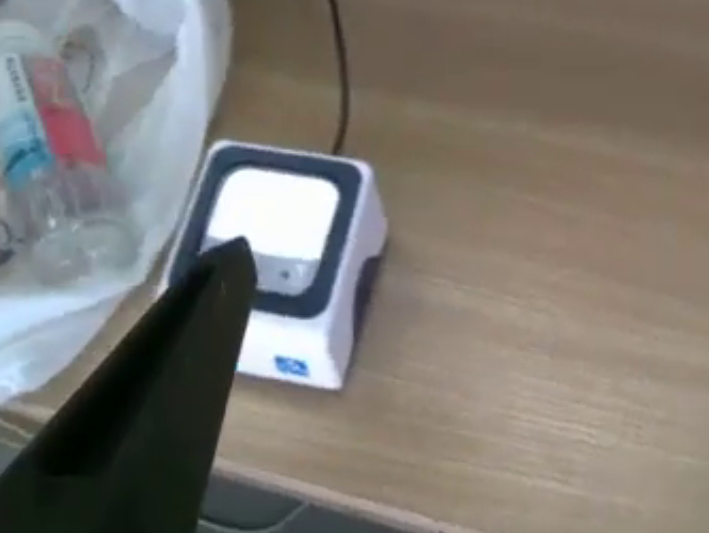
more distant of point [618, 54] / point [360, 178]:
point [618, 54]
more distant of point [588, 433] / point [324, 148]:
point [324, 148]
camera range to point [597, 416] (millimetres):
345
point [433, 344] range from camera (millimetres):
378
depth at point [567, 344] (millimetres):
366
